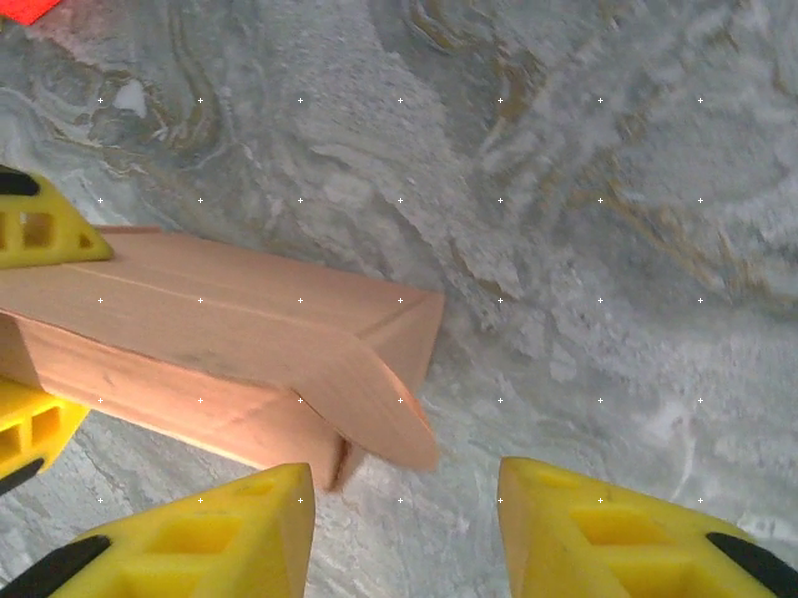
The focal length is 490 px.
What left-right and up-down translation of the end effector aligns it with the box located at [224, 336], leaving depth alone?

Left by 1.6 inches, then up by 0.6 inches

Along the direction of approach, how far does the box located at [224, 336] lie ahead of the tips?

1.1 inches

